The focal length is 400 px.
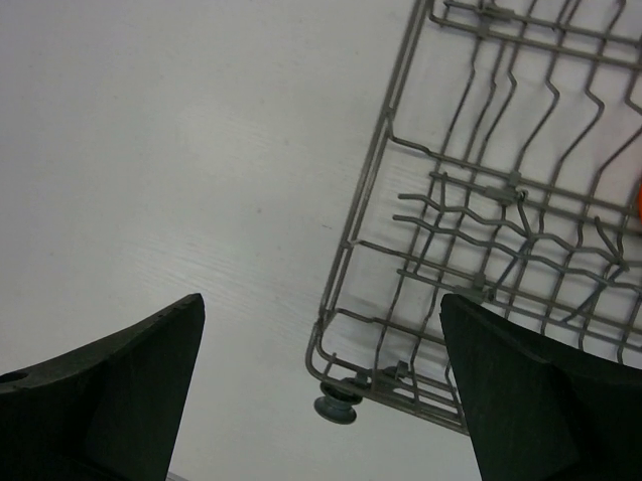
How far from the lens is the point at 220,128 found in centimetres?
34.9

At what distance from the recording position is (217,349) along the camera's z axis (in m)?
0.358

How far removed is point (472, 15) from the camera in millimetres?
304

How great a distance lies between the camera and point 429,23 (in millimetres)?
312

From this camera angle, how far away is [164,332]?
114 mm

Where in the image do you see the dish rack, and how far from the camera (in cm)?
[384, 160], 32.3 cm

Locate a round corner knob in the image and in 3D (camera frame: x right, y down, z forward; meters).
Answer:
(338, 407), at (0.011, 0.105, 0.247)

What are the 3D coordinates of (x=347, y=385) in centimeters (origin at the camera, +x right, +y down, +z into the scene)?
(1.6, 9.0, 24.3)

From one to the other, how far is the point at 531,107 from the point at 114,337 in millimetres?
319

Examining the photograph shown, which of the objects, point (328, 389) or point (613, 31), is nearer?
point (328, 389)

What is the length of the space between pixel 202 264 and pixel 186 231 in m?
0.032

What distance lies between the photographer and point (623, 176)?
29.0 cm

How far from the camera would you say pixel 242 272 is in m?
0.351

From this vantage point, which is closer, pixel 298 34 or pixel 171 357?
pixel 171 357

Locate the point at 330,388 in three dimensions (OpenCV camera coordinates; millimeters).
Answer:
(6, 95, 253)

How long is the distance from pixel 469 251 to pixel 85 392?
287 millimetres

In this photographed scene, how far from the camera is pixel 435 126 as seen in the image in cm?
31.5

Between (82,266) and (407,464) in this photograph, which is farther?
(82,266)

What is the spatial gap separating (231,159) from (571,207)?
0.912 feet
